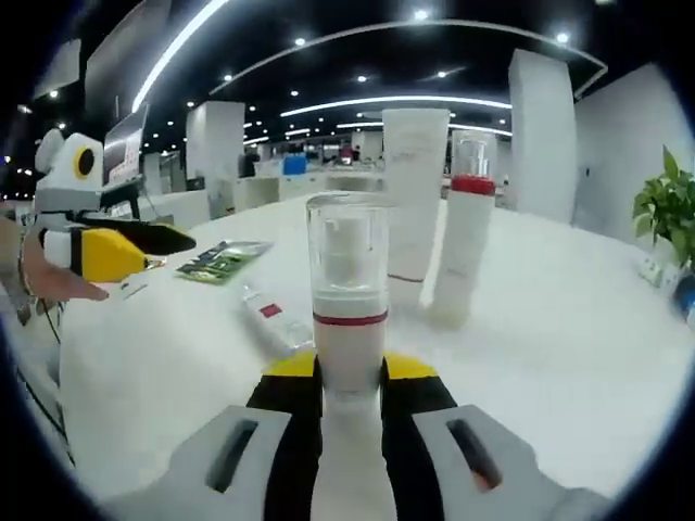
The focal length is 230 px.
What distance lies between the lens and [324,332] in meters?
0.094

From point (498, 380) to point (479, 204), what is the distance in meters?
0.156

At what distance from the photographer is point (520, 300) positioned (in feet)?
0.787

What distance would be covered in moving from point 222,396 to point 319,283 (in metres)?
0.133

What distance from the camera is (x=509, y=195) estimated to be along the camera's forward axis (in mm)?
2286

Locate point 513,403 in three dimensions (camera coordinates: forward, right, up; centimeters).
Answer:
(11.6, 12.3, -11.3)

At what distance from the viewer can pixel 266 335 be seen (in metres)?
0.200

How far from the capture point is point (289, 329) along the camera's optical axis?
21.0 centimetres

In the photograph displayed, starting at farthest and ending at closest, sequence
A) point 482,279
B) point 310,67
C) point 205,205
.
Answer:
point 310,67 > point 205,205 > point 482,279

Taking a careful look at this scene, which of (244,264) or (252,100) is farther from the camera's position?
(252,100)

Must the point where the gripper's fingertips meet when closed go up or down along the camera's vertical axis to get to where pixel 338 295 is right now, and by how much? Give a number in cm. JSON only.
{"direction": "up", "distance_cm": 4.0}

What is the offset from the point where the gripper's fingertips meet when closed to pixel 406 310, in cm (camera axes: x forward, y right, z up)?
(11.0, 4.8, -0.4)

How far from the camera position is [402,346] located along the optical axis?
0.623 ft

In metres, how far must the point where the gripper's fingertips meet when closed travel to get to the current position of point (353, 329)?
0.046

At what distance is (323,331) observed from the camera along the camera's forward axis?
9.4 cm

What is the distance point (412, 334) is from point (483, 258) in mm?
245

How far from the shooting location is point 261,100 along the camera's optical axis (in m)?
3.942

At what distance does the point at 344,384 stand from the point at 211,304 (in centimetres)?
22.3

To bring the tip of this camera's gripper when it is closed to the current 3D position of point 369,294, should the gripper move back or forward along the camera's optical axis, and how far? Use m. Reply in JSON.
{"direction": "back", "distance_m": 0.038}

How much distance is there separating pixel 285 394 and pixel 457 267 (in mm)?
201

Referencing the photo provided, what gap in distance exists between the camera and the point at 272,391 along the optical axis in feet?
0.239

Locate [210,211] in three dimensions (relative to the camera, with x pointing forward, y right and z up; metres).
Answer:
(1.784, -1.292, 0.412)

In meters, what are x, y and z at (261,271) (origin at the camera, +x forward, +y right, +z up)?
(0.323, -0.135, -0.023)

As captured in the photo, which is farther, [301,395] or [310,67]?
[310,67]

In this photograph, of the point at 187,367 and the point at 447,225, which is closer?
the point at 187,367

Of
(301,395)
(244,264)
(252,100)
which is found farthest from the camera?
(252,100)

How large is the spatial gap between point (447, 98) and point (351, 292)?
5107 mm
